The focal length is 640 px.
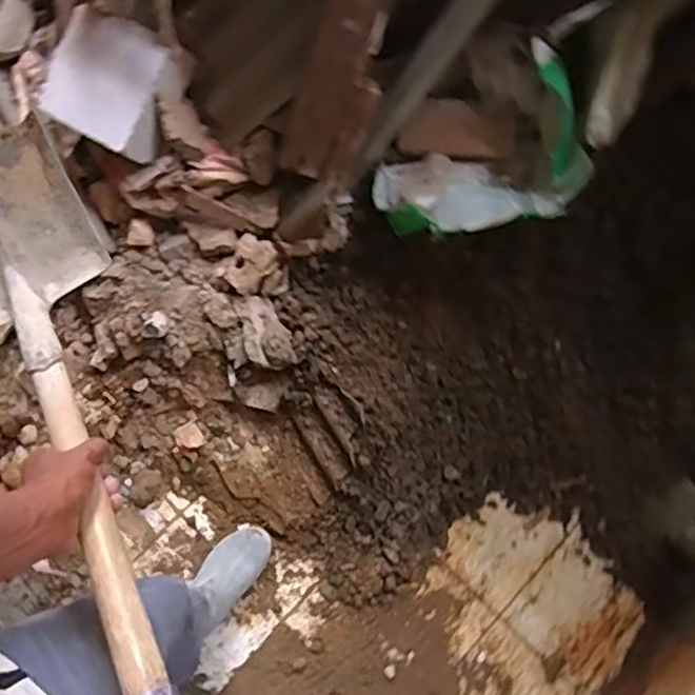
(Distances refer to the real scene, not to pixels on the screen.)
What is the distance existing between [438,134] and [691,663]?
3.156ft

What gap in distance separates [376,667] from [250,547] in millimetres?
332

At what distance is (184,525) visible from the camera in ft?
4.25

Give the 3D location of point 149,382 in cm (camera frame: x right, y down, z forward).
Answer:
(-38.2, 6.8, 123.2)

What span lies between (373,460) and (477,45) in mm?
705

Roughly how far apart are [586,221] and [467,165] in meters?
0.24

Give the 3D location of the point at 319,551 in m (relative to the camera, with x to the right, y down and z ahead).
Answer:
(-0.055, 0.403, 1.266)

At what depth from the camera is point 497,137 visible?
3.208ft

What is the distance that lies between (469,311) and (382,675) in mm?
710

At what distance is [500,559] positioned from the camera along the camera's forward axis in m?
1.27

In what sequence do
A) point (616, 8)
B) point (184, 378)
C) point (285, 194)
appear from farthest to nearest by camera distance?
point (184, 378), point (285, 194), point (616, 8)

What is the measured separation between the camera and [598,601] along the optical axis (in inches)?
49.10

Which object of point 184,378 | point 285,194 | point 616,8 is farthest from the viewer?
point 184,378

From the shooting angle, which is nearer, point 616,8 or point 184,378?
point 616,8

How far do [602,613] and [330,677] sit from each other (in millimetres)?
541

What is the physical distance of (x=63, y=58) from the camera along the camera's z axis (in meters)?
1.08

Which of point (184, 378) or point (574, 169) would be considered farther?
point (184, 378)

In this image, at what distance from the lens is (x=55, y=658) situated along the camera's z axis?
53.9 cm

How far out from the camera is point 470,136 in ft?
3.21

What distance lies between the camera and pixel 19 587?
1242 mm

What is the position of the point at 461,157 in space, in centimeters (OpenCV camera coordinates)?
(17.8, -29.7, 100.0)

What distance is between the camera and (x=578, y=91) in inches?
34.85
